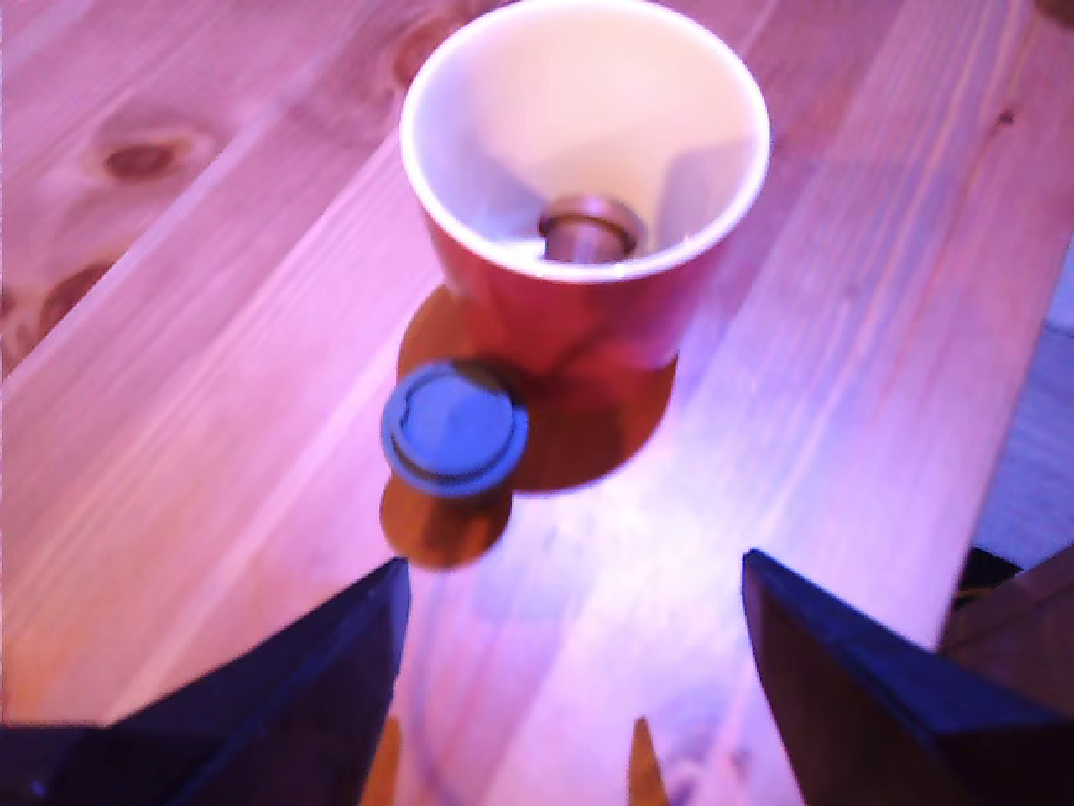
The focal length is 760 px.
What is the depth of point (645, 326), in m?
0.180
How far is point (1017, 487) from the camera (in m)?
1.021
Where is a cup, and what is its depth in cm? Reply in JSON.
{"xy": [554, 99], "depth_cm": 20.4}
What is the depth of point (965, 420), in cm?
22.8
